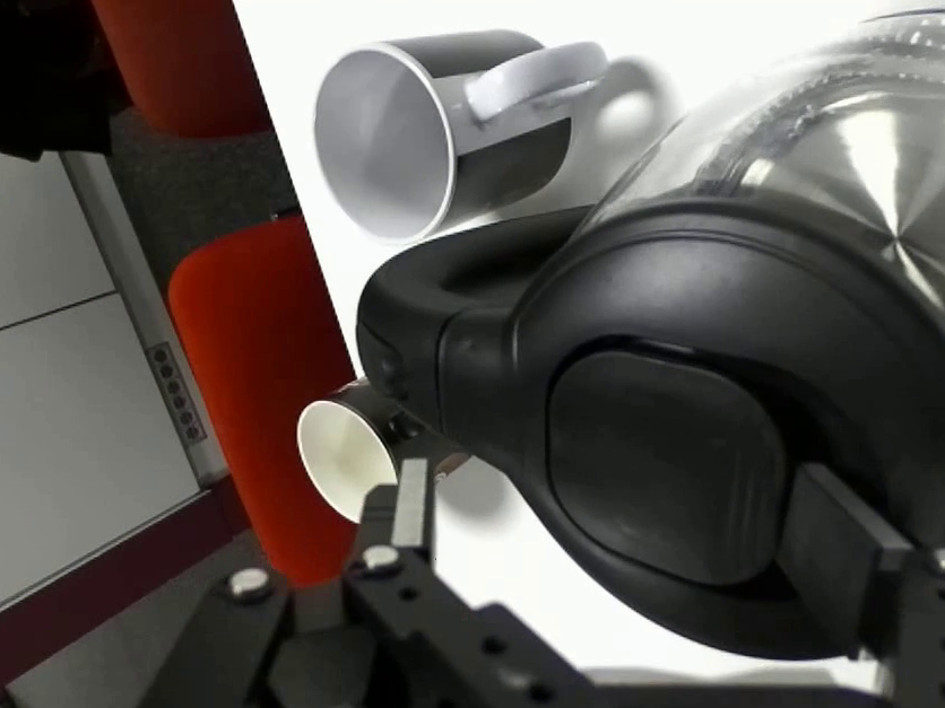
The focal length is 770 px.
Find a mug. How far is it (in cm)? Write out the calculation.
Location: (405, 154)
Endpoints: (317, 151), (569, 122)
Size in pixels = √((569 − 317)² + (151 − 122)²) = 254 px
True size ≈ 12.4 cm
Depth = focal length × true size / size in pixels = 770 × 12.4 / 254 = 37.6 cm
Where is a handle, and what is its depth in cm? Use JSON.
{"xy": [551, 75], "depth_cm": 31.5}
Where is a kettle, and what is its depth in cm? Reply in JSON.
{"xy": [852, 289], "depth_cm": 14.5}
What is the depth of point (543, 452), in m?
0.200
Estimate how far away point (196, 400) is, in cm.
220.2
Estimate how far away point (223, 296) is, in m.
0.655
